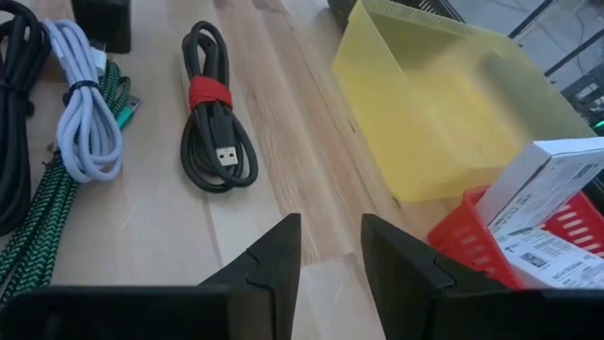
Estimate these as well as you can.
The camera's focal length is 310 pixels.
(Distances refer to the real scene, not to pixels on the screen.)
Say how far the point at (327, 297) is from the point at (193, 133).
0.13 m

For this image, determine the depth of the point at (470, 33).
0.36 m

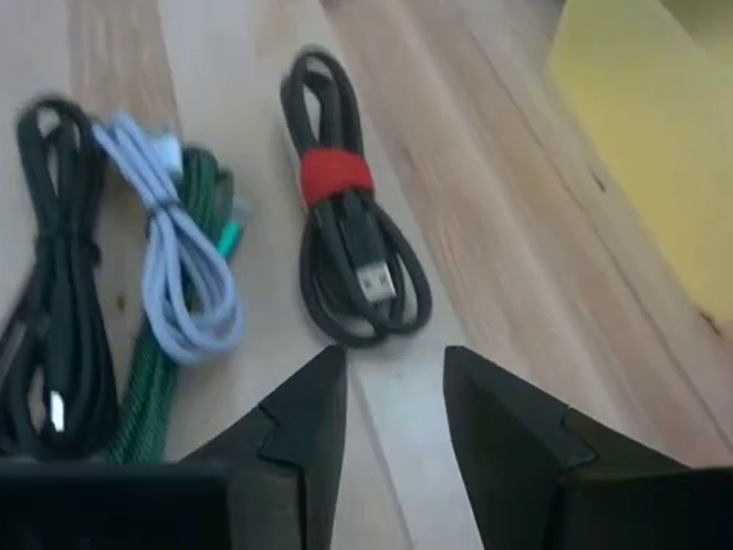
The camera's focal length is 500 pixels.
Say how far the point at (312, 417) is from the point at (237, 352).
0.12 m

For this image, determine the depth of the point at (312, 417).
0.07 m

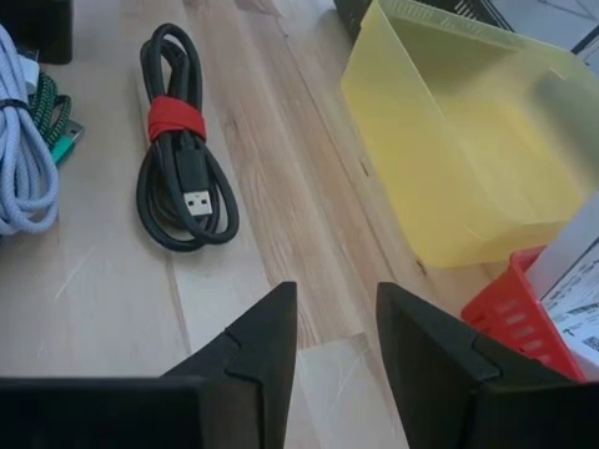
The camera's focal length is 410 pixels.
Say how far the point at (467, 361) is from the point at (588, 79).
0.43 m

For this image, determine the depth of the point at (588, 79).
0.38 m

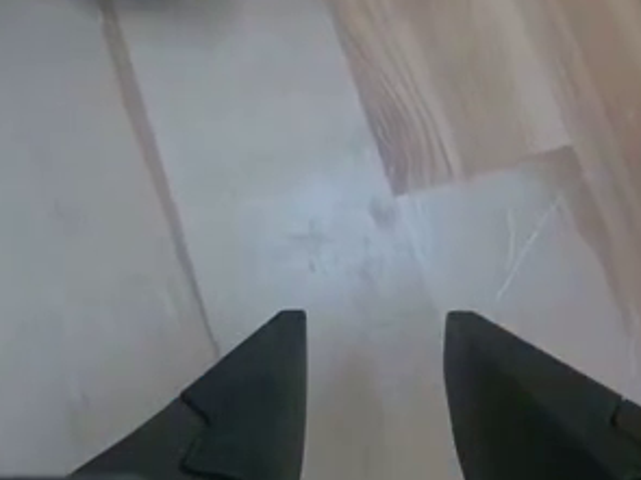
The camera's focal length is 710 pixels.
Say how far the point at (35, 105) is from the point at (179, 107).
0.03 m

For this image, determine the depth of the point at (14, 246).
0.13 m

